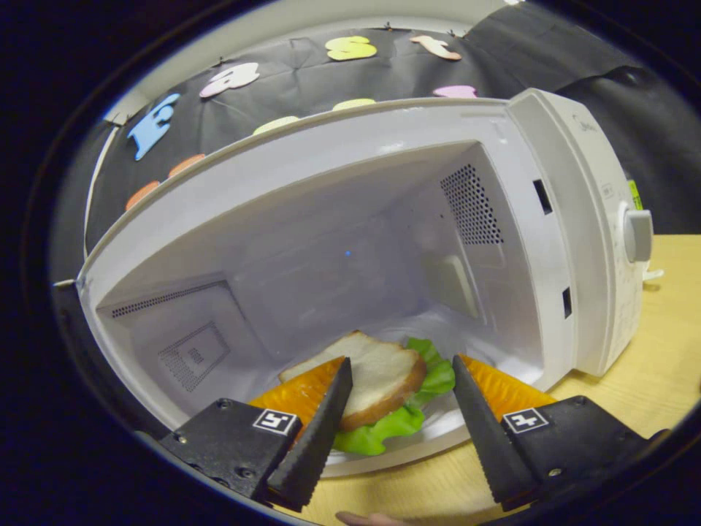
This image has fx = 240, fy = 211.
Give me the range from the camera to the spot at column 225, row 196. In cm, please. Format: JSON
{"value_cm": 8.8}
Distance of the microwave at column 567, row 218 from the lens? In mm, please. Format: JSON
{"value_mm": 91}
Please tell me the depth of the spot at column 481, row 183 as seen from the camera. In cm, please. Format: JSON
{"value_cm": 11.2}
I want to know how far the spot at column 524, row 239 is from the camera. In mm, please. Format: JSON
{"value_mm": 101}
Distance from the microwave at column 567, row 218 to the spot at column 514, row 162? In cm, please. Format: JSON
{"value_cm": 5.1}
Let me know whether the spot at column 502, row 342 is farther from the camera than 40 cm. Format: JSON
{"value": false}
